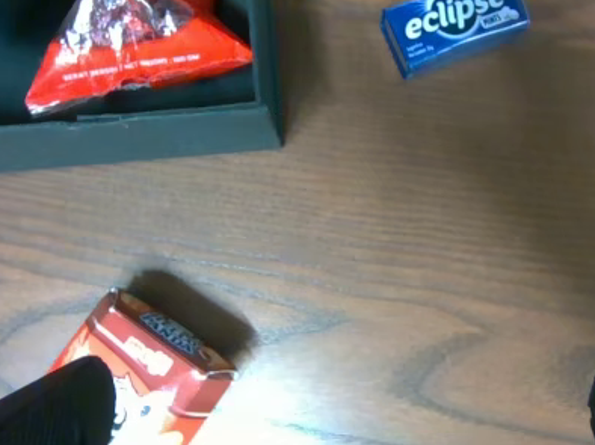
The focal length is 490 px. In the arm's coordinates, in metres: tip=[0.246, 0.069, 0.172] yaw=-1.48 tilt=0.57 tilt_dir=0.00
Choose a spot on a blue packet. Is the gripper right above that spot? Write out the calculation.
Blue packet: pixel (461, 20)
Where the gripper would land: (332, 322)
Gap right in the image ~ 0.068 m
Gap up in the image ~ 0.167 m
Image right, in the arm's axes = (cos(yaw), sin(yaw)) = (cos(-1.48), sin(-1.48)) = (0.091, -0.996)
Image up, in the arm's axes = (-sin(yaw), cos(yaw)) = (0.996, 0.091)
Move = gap right * image right + gap up * image up = 0.068 * (0.091, -0.996) + 0.167 * (0.996, 0.091) = (0.173, -0.053) m
New position = tip + move = (0.246, 0.069) + (0.173, -0.053) = (0.419, 0.016) m
Length of the move = sqrt(0.173**2 + (-0.053)**2) = 0.181 m
Lined up (within 0.02 m)? 0.181 >= 0.02, so no
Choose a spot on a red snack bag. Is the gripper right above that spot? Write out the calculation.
Red snack bag: pixel (135, 42)
Where the gripper would land: (332, 322)
Gap right in the image ~ -0.096 m
Gap up in the image ~ 0.133 m
Image right, in the arm's axes = (cos(yaw), sin(yaw)) = (cos(-1.48), sin(-1.48)) = (0.091, -0.996)
Image up, in the arm's axes = (-sin(yaw), cos(yaw)) = (0.996, 0.091)
Move = gap right * image right + gap up * image up = -0.096 * (0.091, -0.996) + 0.133 * (0.996, 0.091) = (0.124, 0.108) m
New position = tip + move = (0.246, 0.069) + (0.124, 0.108) = (0.370, 0.177) m
Length of the move = sqrt(0.124**2 + 0.108**2) = 0.164 m
Lined up (within 0.02 m)? 0.164 >= 0.02, so no
